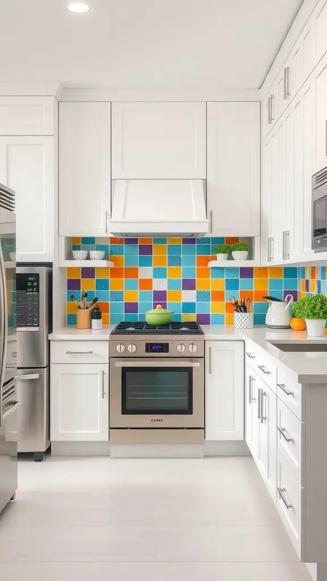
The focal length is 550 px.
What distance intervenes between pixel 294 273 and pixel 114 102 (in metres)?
1.93

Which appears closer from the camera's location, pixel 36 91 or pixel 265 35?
pixel 265 35

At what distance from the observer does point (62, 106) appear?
13.4 ft

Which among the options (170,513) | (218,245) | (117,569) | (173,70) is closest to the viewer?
(117,569)

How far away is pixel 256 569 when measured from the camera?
7.83ft

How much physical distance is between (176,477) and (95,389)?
0.83 metres

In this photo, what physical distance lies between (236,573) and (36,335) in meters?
2.08

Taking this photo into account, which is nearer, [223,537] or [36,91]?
[223,537]

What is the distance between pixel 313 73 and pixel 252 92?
1.55m

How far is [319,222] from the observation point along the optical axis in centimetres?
244

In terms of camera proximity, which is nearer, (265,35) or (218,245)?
(265,35)

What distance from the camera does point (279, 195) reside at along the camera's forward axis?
11.5ft

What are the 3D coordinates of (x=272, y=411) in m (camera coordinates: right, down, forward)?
(0.55, 0.61, 2.76)

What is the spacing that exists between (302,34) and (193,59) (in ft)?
3.04

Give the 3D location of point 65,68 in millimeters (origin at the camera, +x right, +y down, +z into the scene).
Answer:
(-663, -1492, 3676)

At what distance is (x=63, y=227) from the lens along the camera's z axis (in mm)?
4090

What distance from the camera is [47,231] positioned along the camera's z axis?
3.96m

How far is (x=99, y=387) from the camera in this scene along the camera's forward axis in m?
3.85

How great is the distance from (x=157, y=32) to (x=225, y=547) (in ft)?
9.04

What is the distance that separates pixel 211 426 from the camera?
3.86 metres

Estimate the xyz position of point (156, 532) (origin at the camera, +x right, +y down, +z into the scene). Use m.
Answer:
(-0.03, 1.21, 2.74)

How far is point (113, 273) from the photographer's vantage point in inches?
175

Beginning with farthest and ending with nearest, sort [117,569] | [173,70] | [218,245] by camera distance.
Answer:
[218,245], [173,70], [117,569]
